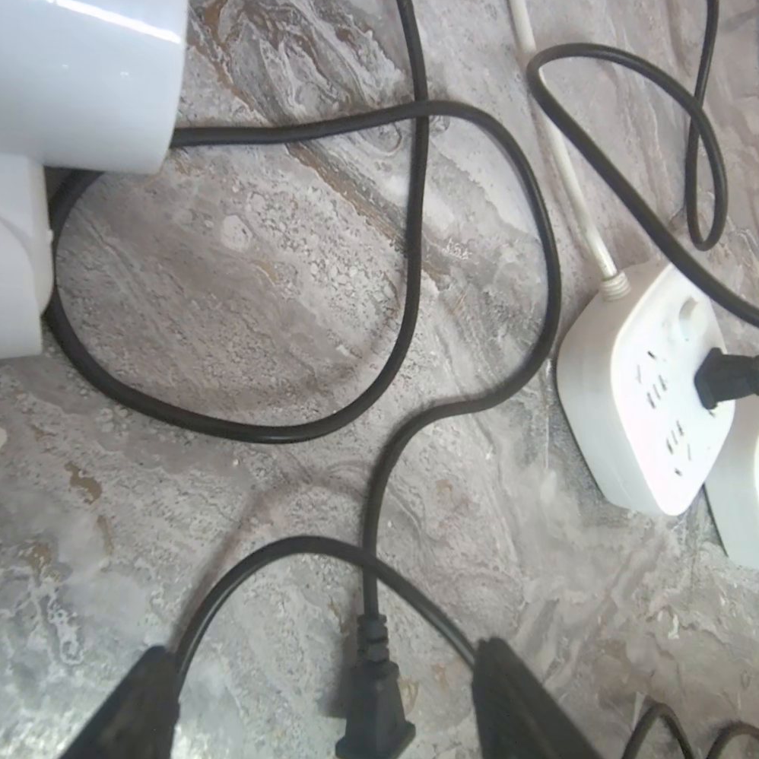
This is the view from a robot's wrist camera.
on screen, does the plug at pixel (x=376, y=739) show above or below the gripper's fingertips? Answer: In the photo, the plug at pixel (x=376, y=739) is below the gripper's fingertips.
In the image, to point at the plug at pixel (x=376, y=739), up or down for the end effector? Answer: The gripper, to aim squarely at the plug at pixel (x=376, y=739), must move in the image down.
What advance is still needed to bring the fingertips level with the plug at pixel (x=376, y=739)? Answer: In the pointing direction, the distance still to close between the jaws and the plug at pixel (x=376, y=739) is 3.0 cm.
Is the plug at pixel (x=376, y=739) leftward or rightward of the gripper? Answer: The side of the gripper that the plug at pixel (x=376, y=739) is on is the right.
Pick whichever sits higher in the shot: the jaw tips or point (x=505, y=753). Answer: In the shot, the jaw tips appear higher than point (x=505, y=753).
